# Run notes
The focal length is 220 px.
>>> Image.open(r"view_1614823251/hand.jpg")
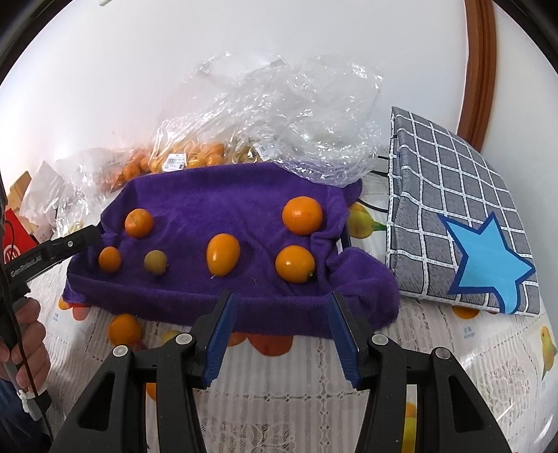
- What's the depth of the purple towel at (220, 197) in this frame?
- 304 mm.
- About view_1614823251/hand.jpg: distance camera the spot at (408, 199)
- 227 mm.
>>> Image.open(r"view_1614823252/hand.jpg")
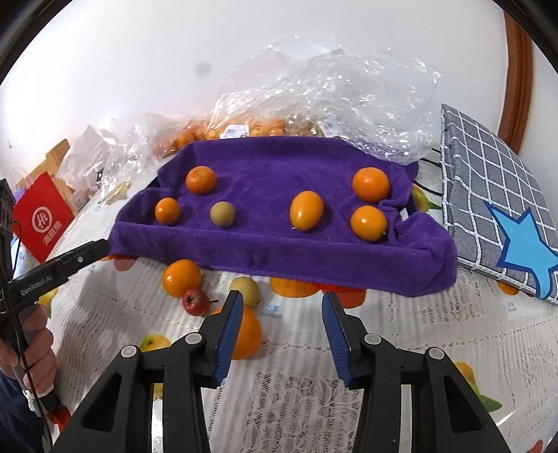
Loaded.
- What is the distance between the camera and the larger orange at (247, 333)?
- 131 mm.
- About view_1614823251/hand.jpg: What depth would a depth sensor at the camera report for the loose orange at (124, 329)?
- 146 mm.
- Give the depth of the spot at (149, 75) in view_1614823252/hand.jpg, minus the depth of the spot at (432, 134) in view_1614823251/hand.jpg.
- 134 mm.
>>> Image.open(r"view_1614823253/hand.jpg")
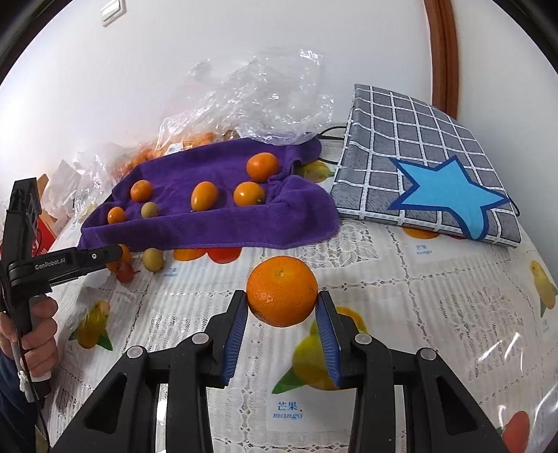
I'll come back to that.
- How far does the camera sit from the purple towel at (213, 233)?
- 213 mm.
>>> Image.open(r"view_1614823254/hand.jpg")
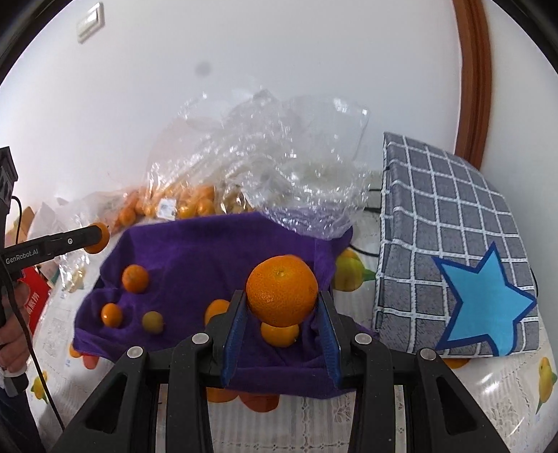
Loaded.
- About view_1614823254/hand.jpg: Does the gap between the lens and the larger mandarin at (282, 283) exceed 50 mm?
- Yes.
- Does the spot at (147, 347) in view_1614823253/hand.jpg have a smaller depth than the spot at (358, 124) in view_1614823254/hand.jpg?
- Yes.
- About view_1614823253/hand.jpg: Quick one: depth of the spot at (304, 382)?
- 112 mm.
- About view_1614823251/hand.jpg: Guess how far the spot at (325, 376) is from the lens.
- 138 mm.
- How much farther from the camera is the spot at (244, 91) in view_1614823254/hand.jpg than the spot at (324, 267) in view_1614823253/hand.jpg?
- 175 mm.
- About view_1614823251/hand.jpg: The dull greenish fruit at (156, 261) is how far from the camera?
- 203 mm.
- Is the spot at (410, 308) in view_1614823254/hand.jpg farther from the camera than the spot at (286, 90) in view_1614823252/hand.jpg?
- No.
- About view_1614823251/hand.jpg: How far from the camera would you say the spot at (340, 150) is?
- 282 mm.
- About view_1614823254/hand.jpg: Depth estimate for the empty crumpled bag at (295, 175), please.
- 303 mm.
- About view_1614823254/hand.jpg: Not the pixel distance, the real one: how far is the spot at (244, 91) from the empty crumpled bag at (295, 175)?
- 209 mm.
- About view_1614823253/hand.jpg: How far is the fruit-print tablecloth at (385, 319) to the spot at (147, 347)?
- 191 mm.
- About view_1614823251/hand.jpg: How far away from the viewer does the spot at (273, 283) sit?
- 195 mm.
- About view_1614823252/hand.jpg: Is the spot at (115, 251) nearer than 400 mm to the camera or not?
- Yes.
